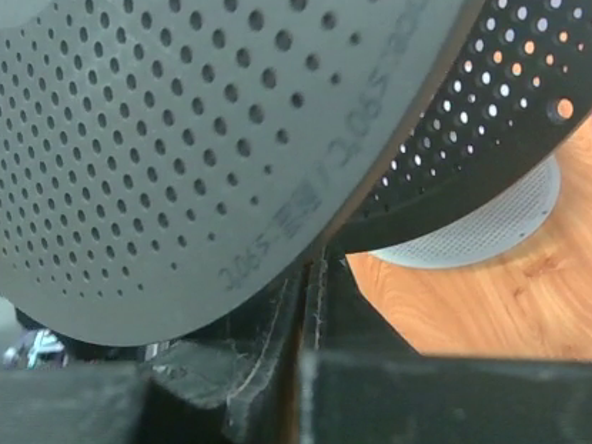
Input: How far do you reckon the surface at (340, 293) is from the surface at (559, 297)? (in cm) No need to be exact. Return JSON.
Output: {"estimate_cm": 38}
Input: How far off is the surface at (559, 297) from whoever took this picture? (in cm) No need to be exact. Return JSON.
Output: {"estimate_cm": 44}
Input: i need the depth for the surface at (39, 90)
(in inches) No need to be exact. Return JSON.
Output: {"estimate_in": 4}
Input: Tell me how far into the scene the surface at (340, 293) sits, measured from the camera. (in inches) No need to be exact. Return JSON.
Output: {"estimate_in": 4}
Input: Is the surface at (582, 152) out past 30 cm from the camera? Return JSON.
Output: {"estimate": true}
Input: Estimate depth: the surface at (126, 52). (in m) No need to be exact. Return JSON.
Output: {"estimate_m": 0.09}
